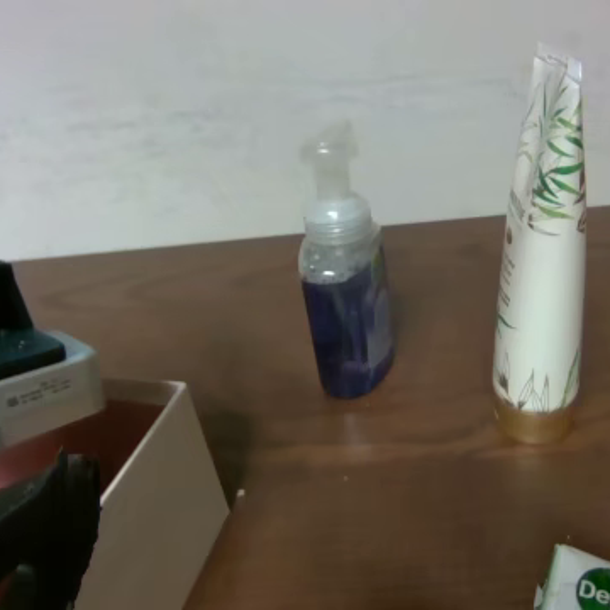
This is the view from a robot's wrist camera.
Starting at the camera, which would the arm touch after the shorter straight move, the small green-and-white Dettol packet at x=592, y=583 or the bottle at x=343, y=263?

The small green-and-white Dettol packet

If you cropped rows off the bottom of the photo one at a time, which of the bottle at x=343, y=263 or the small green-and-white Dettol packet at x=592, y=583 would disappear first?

The small green-and-white Dettol packet

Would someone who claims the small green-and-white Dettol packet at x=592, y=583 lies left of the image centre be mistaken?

Yes

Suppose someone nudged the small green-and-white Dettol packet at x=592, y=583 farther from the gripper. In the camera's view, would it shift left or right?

Right

